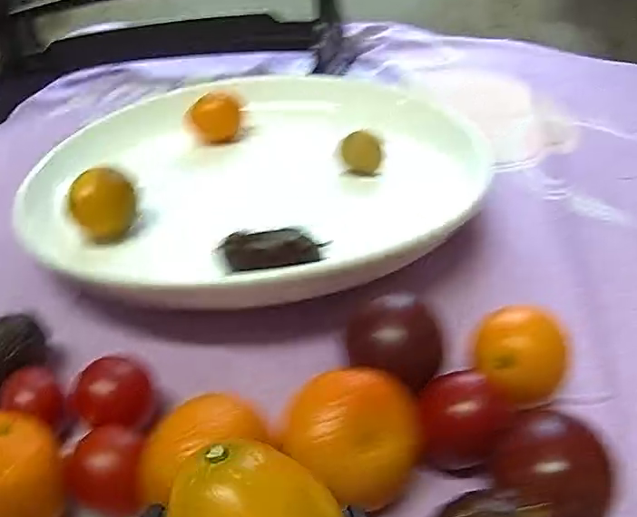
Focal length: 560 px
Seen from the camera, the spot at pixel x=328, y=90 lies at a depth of 0.39 m.
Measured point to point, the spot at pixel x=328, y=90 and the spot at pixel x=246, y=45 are 0.15 m apart.
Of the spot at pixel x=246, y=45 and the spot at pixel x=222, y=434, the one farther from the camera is the spot at pixel x=246, y=45.
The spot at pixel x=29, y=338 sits 0.20 m from the camera.
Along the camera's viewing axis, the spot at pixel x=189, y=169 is 0.35 m out.
